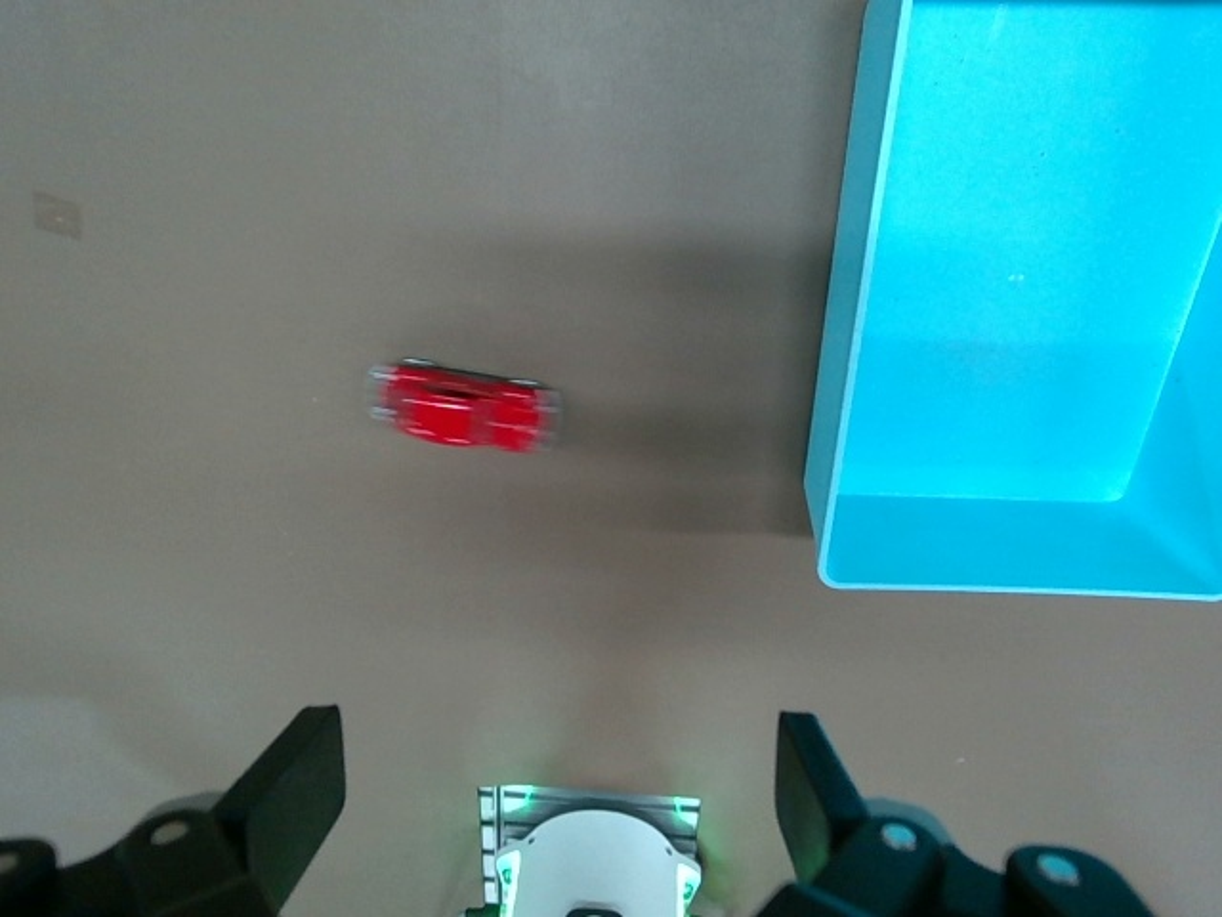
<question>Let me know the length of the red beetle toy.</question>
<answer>About 0.127 m.</answer>
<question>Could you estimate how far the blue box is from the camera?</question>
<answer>About 0.490 m.</answer>
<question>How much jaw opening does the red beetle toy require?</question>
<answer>My estimate is 0.050 m.</answer>
